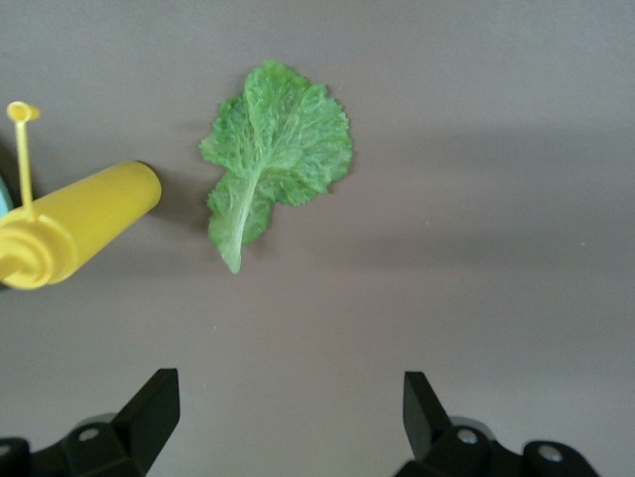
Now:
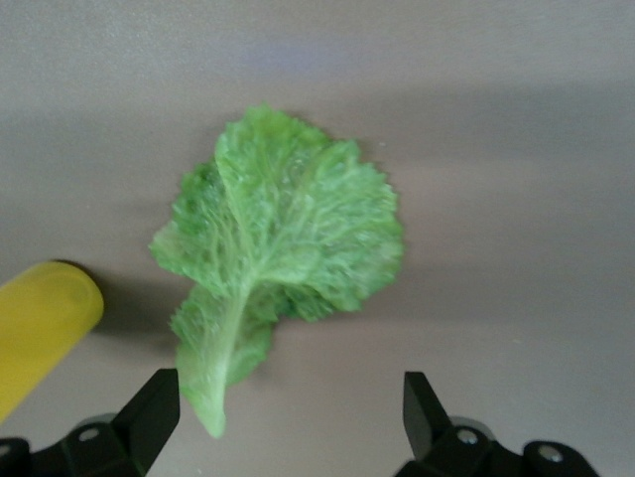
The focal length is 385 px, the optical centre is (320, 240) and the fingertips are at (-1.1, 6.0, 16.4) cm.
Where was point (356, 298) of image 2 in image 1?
[323, 182]
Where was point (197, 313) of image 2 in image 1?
[226, 190]
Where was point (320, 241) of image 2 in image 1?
[303, 146]
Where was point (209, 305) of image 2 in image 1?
[233, 185]
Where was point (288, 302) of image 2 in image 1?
[281, 191]
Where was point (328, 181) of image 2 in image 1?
[308, 107]
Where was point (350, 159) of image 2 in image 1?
[321, 94]
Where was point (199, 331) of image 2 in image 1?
[227, 201]
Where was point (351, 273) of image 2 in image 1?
[321, 166]
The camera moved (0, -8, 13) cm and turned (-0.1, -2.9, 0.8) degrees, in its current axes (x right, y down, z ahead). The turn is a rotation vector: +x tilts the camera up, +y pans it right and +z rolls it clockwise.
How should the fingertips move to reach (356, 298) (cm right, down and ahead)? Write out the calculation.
Same point in image 1: (323, 182)
Lens distortion: small
Corrected for the turn = (323, 182) rotated by (0.1, 2.9, -0.8) degrees = (342, 181)
Shift in y = 181 − 298 = -117 px
Pixels from centre = 181 − 240 = -59 px
Depth = (focal length × move down − pixels from centre × move ahead) ÷ shift = (385 × (-8) − (-59) × 13) ÷ (-117) = (-3080 − (-767)) ÷ (-117) = -2313 ÷ (-117) = 19.8 cm
Right of the camera = (x − centre x) × depth ÷ focal length = (356 − 320) × 19.8 ÷ 385 = 1.9 cm
Down from the camera = (y − centre y) × depth ÷ focal length = (298 − 240) × 19.8 ÷ 385 = 3.0 cm
Offset = (right, down, depth) − fingertips = (1.9, 3.0, 19.8) − (-1.1, 6.0, 16.4) = (3.0, -3.0, 3.4) cm
If I closed now, would that point be between the fingertips? no
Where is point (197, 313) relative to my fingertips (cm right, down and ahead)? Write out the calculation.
Same point in image 1: (226, 190)
Lens distortion: small
Corrected for the turn = (226, 190) rotated by (0.1, 2.9, -0.8) degrees = (246, 191)
Shift in y = 191 − 313 = -122 px
Pixels from centre = 191 − 240 = -49 px
Depth = (focal length × move down − pixels from centre × move ahead) ÷ shift = (385 × (-8) − (-49) × 13) ÷ (-122) = (-3080 − (-637)) ÷ (-122) = -2443 ÷ (-122) = 20.0 cm
Right of the camera = (x − centre x) × depth ÷ focal length = (197 − 320) × 20.0 ÷ 385 = -6.4 cm
Down from the camera = (y − centre y) × depth ÷ focal length = (313 − 240) × 20.0 ÷ 385 = 3.8 cm
Offset = (right, down, depth) − fingertips = (-6.4, 3.8, 20.0) − (-1.1, 6.0, 16.4) = (-5.3, -2.2, 3.6) cm
If I closed now, would that point be between the fingertips? no
